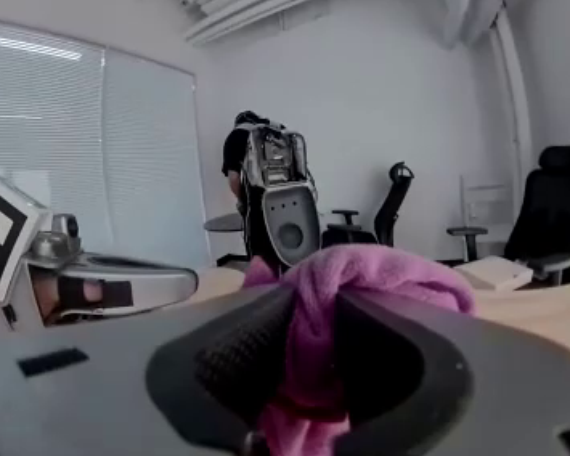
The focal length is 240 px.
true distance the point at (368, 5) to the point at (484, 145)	5.4 feet
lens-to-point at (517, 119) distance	3.3 feet
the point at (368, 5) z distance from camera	5.0 feet
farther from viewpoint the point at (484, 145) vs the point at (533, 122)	the point at (484, 145)
